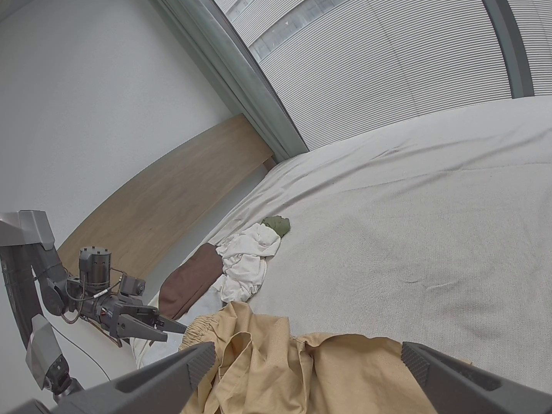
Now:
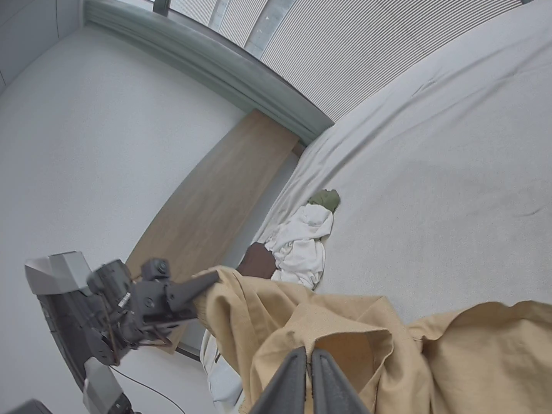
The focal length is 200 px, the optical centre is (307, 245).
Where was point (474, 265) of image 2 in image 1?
[363, 306]
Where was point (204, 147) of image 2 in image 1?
[183, 135]
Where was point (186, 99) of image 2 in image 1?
[181, 82]
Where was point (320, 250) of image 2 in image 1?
[263, 268]
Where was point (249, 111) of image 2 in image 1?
[235, 114]
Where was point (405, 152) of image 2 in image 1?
[349, 207]
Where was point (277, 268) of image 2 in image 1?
[223, 272]
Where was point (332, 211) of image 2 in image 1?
[281, 236]
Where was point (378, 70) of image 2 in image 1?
[361, 118]
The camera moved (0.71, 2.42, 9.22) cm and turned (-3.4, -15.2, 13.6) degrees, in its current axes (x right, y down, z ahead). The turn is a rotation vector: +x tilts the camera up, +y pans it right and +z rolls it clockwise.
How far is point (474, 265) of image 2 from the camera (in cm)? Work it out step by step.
Match in image 1: (363, 306)
Lens distortion: too large to triangulate
Estimated depth ≈ 16.3 cm
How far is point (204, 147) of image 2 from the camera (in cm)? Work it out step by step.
Match in image 1: (183, 135)
Lens distortion: too large to triangulate
Estimated depth ≈ 105.5 cm
